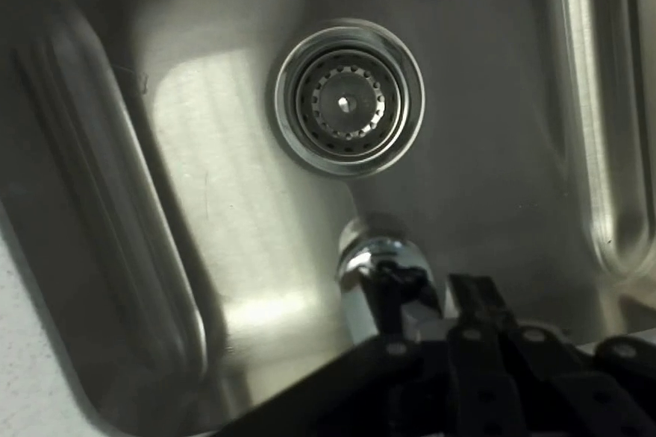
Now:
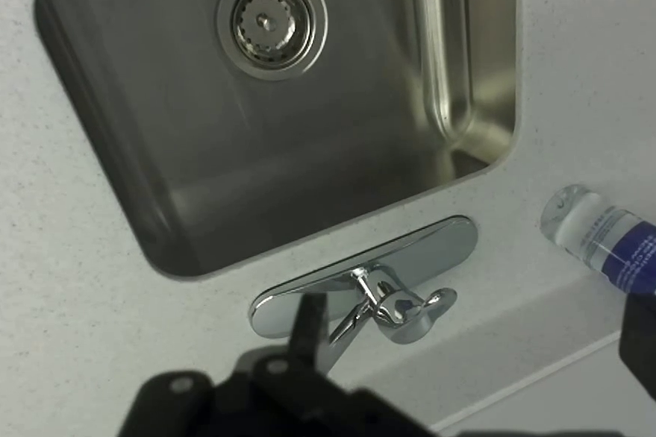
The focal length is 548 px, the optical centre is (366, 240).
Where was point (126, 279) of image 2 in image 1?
[48, 431]
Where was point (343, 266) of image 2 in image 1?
out of view
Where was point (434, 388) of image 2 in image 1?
out of view
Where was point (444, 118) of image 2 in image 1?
[606, 242]
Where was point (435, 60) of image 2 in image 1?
[591, 155]
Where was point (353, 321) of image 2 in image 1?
out of view
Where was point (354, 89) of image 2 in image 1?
[464, 193]
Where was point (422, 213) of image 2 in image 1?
hidden
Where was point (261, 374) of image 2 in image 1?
on the gripper
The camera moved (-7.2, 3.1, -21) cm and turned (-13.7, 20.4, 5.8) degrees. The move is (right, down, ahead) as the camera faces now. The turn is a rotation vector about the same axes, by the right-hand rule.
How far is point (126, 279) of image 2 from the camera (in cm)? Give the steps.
Match in image 1: (48, 431)
Lens distortion: small
With the camera's turn undone = (48, 431) rotated by (13.7, -20.4, -5.8) degrees = (-233, 379)
Disparity in x = -233 - 126 = -359 px
Pixels from centre = -233 - 366 = -599 px
Depth = (focal length * move right - pixels from centre * move ahead) / disparity = (548 * (-7.2) - (-599) * (-21)) / (-359) = (-3945.6 - 12579) / (-359) = -16524.6 / (-359) = 46.0 cm
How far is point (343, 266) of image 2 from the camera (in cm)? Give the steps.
Match in image 1: out of view, so can't triangulate
Estimated depth ~ 54.0 cm
